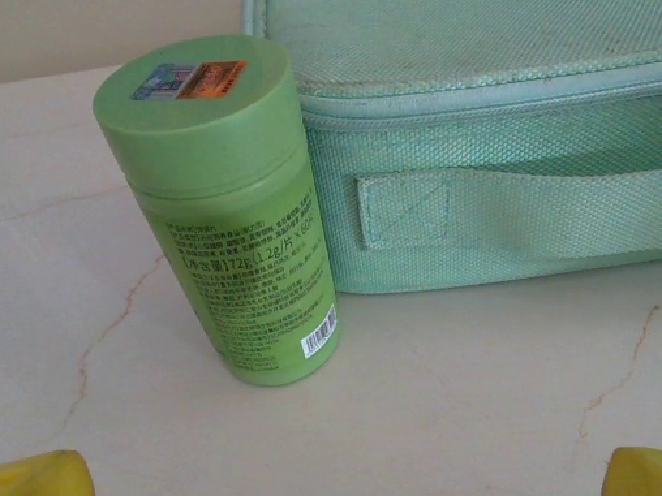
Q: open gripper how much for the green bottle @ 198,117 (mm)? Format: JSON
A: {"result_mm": 46}
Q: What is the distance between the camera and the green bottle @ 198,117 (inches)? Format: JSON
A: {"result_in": 4.5}
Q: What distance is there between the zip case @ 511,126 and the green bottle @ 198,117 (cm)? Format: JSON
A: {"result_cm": 8.8}
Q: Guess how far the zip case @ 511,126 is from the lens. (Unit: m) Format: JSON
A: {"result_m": 0.147}
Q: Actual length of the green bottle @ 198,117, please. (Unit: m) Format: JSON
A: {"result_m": 0.111}
